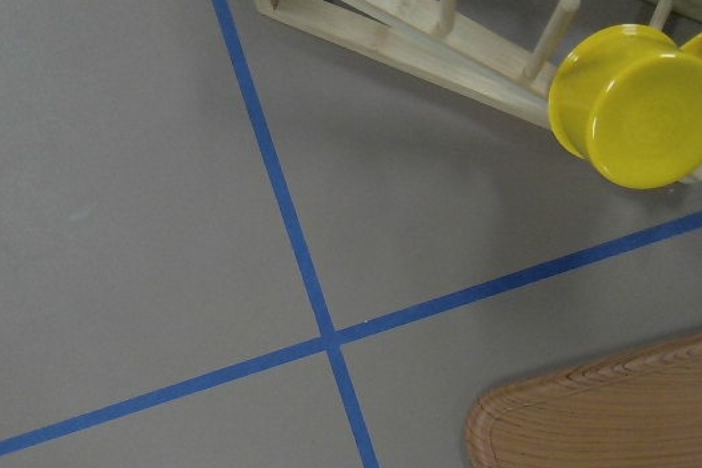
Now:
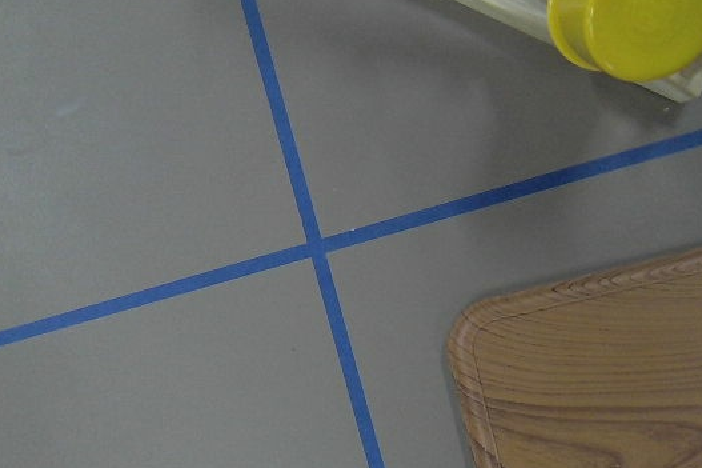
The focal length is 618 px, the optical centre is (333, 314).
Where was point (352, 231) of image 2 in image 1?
[364, 323]
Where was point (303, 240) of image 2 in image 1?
[316, 334]
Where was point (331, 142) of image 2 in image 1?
[339, 236]
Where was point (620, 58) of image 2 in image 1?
[623, 168]
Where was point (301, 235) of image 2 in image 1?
[314, 328]
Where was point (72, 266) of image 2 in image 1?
[91, 366]
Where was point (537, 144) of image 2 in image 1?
[544, 231]
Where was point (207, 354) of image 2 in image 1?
[227, 449]
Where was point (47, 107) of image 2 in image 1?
[59, 212]
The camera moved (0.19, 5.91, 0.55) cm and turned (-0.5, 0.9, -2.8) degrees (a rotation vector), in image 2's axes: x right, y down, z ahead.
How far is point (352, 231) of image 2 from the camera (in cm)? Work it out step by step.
Match in image 1: (364, 323)
Lens distortion: small
With the camera's turn undone = (364, 323) rotated by (0.5, -0.9, 2.8) degrees = (354, 319)
Parallax in y = 319 − 231 = 88 px
Pixels from centre = 319 − 314 = 5 px
Depth = (focal length × move down − pixels from centre × move ahead) / parallax = (618 × 5.91 − 5 × 0.55) / 88 = (3652.38 − 2.75) / 88 = 3649.63 / 88 = 41.5 cm
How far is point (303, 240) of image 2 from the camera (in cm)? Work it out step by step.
Match in image 1: (316, 334)
Lens distortion: small
With the camera's turn undone = (316, 334) rotated by (0.5, -0.9, 2.8) degrees = (305, 328)
Parallax in y = 328 − 240 = 88 px
Pixels from centre = 328 − 314 = 14 px
Depth = (focal length × move down − pixels from centre × move ahead) / parallax = (618 × 5.91 − 14 × 0.55) / 88 = (3652.38 − 7.7) / 88 = 3644.68 / 88 = 41.4 cm
